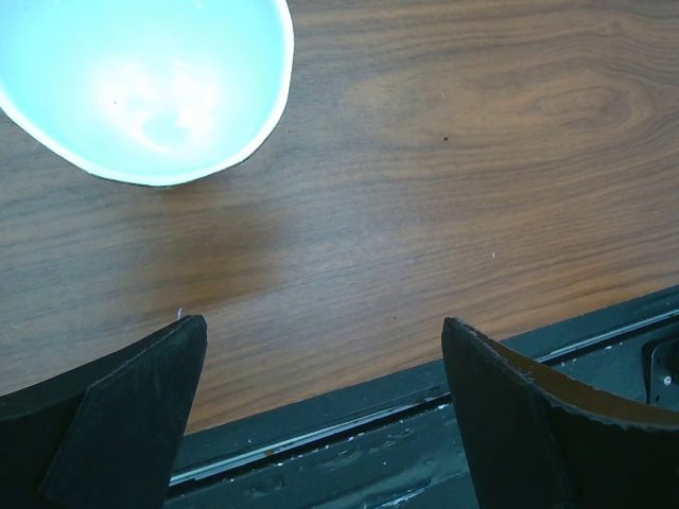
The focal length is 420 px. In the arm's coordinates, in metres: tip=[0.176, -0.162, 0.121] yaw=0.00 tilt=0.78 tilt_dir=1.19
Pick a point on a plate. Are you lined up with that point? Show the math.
Plate: at (149, 74)
Where the gripper would land if lowered vertically: (267, 275)
Error right in the image ~ -0.060 m
Error up in the image ~ 0.107 m
Image right, in the arm's axes = (cos(yaw), sin(yaw)) = (cos(0.00), sin(0.00)) = (1.000, 0.000)
Image up, in the arm's axes = (-sin(yaw), cos(yaw)) = (0.000, 1.000)
Move = error right * image right + error up * image up = -0.060 * (1.000, 0.000) + 0.107 * (0.000, 1.000) = (-0.060, 0.107) m
Target = tip + move = (0.176, -0.162) + (-0.060, 0.107) = (0.116, -0.055) m
Distance to move = sqrt((-0.060)**2 + 0.107**2) = 0.123 m
Lined up (within 0.02 m)? 0.123 >= 0.02, so no
